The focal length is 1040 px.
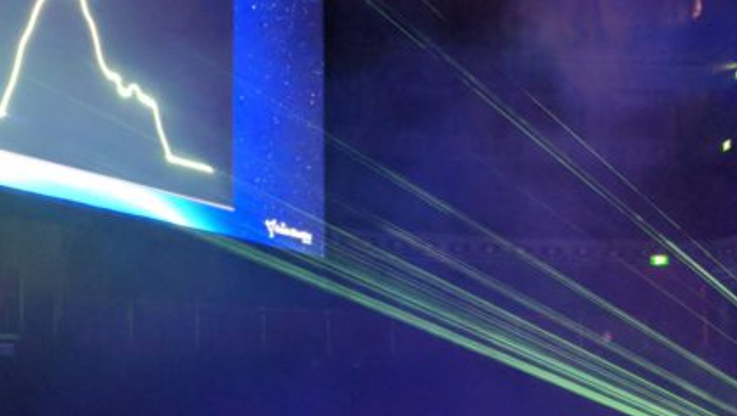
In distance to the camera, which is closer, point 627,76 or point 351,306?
point 351,306

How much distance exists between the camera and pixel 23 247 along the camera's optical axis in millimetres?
13607

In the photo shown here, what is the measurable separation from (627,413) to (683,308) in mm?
4877

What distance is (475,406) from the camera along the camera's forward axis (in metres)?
19.4

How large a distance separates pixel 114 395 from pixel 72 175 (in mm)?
6951

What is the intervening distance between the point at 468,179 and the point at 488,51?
3038mm

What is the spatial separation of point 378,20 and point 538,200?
228 inches

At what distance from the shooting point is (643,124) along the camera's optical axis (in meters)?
26.4

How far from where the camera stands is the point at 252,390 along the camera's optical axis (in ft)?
53.2

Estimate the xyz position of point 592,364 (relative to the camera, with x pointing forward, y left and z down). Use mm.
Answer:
(22692, -4962, 3451)

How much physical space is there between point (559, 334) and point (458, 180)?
4158mm

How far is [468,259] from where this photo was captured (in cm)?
2303

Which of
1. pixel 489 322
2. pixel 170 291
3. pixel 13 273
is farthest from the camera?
pixel 489 322

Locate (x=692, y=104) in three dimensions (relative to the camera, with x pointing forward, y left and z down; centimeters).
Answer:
(2669, -837, -267)

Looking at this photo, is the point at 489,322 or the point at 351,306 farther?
the point at 489,322

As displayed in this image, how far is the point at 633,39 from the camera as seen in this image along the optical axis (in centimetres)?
2664

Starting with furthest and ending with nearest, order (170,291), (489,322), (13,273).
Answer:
1. (489,322)
2. (170,291)
3. (13,273)

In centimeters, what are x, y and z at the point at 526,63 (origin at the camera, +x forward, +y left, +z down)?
(2488, -379, -342)

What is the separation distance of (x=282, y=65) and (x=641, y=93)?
59.0 ft

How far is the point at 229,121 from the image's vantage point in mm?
9479

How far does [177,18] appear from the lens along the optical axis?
357 inches

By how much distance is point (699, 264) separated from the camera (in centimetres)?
2514

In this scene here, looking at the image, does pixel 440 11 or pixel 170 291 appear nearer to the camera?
pixel 170 291
